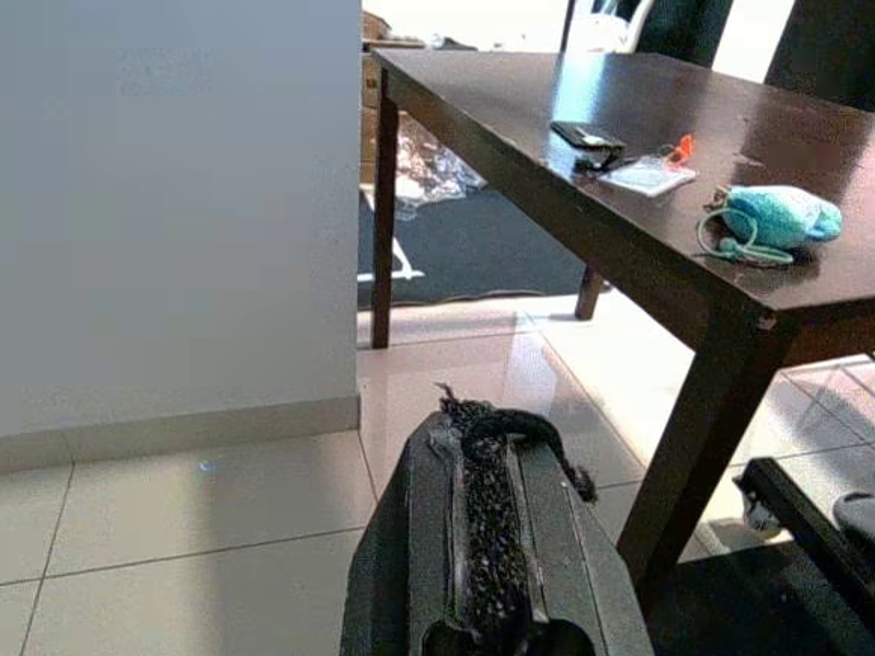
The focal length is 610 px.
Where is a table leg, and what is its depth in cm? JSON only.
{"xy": [739, 358], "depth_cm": 42.6}
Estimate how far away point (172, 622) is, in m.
0.860
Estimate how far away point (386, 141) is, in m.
1.213
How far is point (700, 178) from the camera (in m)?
0.605
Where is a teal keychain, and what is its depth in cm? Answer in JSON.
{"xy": [779, 217], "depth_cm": 46.2}
